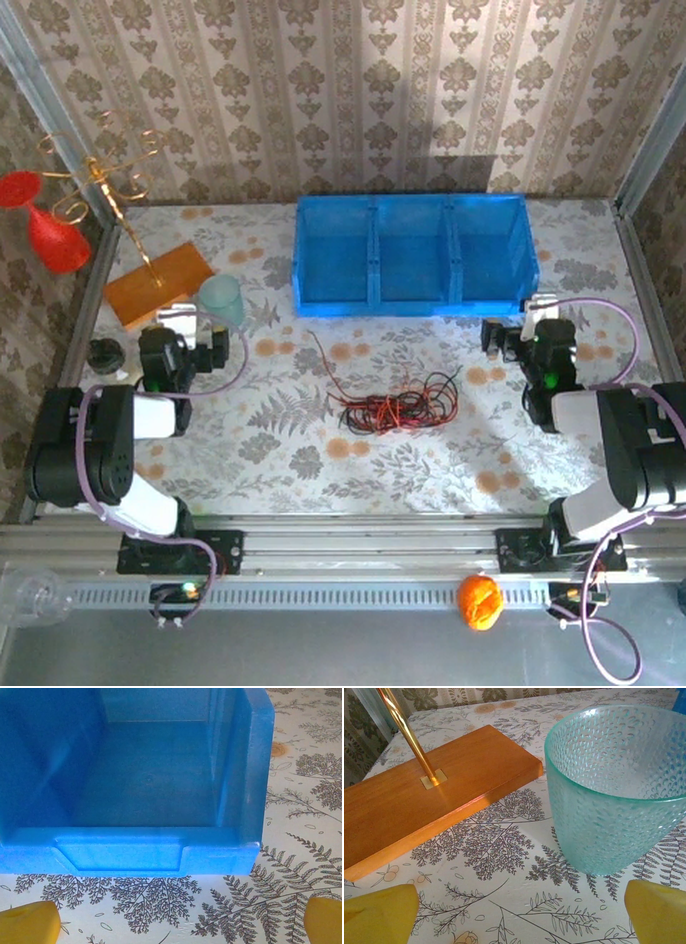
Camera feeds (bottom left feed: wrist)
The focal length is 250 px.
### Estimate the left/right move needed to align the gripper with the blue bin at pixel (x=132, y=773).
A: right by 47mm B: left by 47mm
B: left by 47mm

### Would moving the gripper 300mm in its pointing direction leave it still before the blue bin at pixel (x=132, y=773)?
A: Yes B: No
B: No

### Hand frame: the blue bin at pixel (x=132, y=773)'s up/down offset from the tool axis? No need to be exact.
Up by 5mm.

